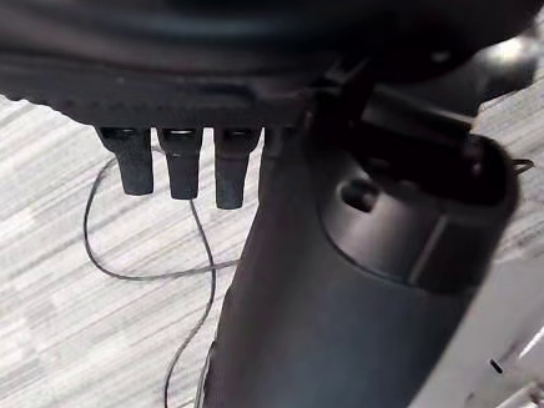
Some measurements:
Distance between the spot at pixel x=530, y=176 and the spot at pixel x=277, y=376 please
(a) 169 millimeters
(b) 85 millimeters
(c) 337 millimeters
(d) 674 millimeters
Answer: (d) 674 millimeters
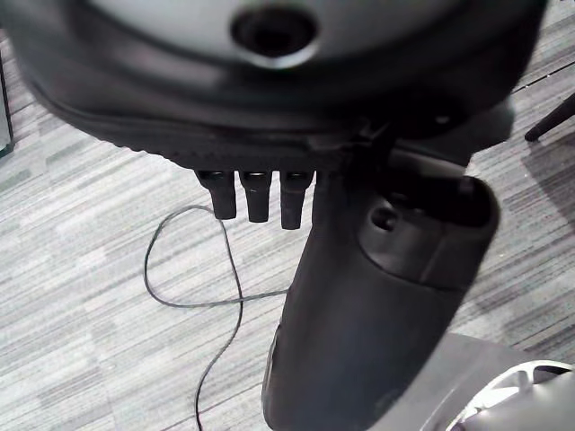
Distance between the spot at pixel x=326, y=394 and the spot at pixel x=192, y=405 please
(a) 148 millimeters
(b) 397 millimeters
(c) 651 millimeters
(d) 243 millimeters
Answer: (c) 651 millimeters
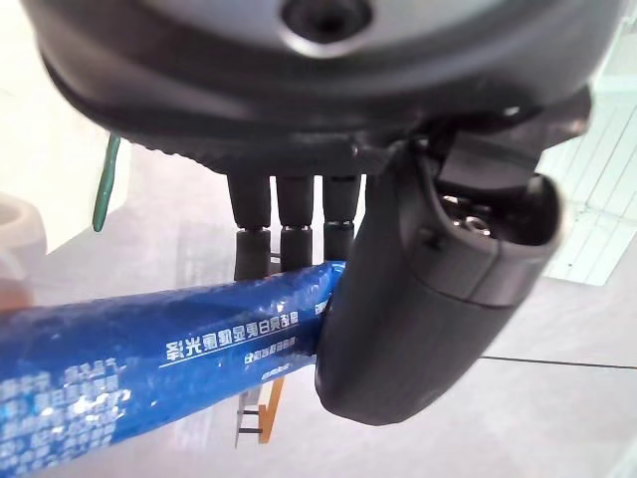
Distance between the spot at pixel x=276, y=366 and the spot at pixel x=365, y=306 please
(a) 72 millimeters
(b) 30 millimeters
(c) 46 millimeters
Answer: (c) 46 millimeters
